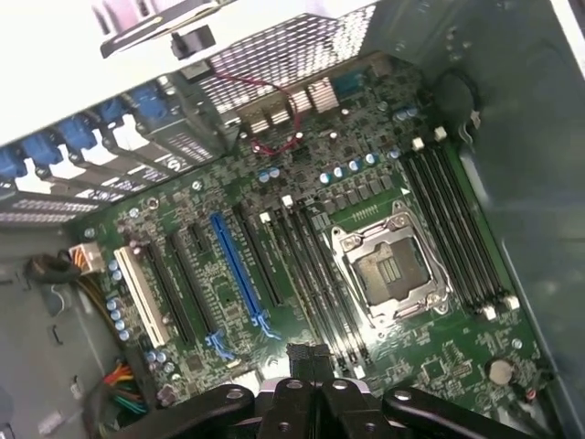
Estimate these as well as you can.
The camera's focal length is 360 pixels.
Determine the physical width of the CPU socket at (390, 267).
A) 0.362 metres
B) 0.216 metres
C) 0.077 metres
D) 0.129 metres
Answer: C)
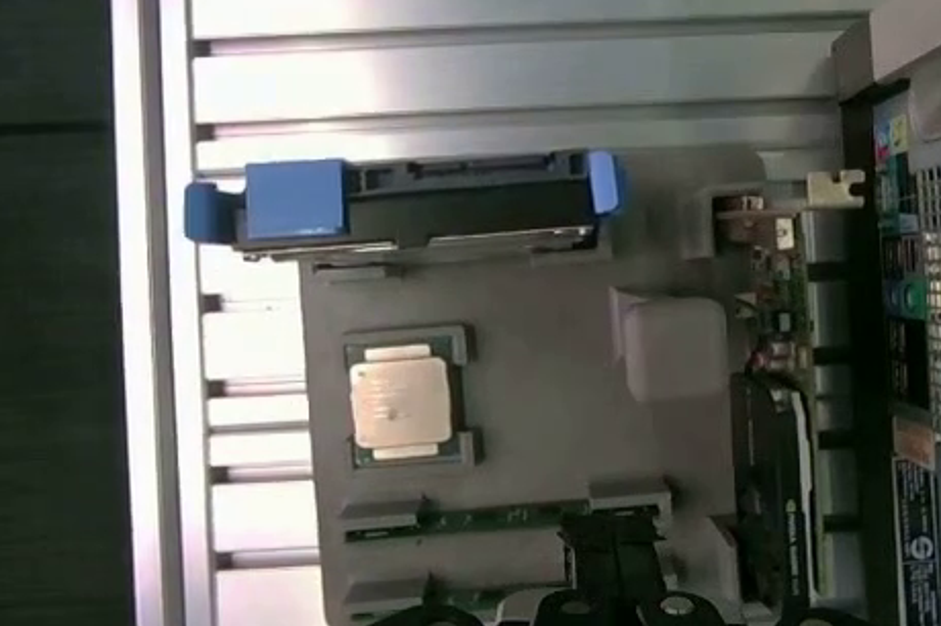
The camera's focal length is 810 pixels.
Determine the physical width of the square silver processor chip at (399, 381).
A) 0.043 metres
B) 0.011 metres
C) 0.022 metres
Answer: A)
